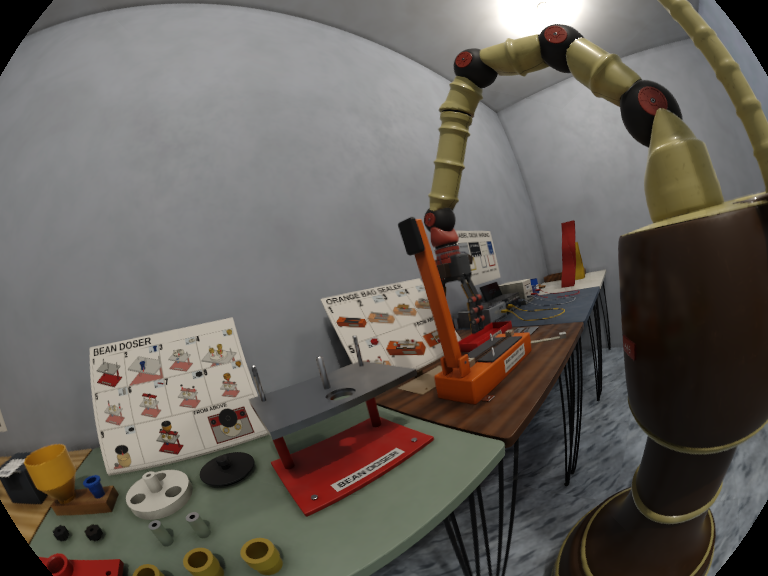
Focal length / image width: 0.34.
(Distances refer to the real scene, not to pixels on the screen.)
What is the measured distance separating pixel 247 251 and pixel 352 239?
14.67 inches

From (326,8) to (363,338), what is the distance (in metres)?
1.737

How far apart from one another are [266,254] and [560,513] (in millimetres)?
1423

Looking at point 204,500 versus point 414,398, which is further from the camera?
point 414,398

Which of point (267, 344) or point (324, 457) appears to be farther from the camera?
point (267, 344)

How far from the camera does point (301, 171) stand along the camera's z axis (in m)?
0.829

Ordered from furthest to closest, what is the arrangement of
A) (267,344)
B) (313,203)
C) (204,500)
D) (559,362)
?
(313,203) → (267,344) → (559,362) → (204,500)

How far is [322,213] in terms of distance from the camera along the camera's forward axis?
2.829 ft

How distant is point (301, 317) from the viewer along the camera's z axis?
77.2 centimetres

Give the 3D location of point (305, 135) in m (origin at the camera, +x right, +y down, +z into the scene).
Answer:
(-0.296, -0.575, 0.852)

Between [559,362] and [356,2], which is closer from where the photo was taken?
[559,362]

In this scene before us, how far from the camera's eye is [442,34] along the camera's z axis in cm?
117.6

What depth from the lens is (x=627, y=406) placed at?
38.56 inches

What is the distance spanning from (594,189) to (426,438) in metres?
2.517

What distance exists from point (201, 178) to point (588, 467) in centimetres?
187.6

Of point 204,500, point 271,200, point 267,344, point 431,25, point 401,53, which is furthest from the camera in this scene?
point 401,53

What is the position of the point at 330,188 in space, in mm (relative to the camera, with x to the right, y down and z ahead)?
(-193, -359, 894)

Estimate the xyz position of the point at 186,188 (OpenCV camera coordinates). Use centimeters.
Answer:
(-57.8, -29.1, 58.4)

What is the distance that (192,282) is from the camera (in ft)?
1.915

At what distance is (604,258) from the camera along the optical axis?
177.0 centimetres

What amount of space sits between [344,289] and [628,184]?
2.464 metres

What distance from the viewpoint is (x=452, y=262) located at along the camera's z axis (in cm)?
61.6

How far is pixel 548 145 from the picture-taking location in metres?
1.944
